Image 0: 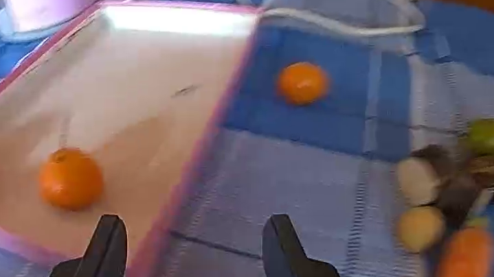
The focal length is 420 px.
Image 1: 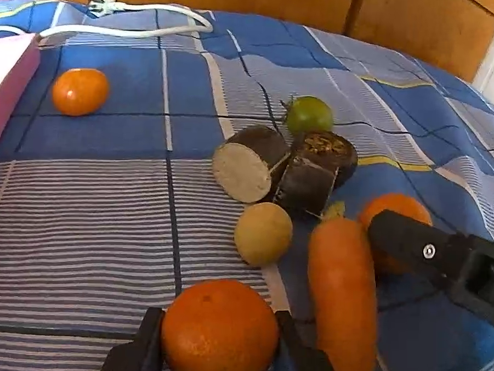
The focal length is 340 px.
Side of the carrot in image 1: right.
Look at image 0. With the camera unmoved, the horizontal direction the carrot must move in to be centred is left.
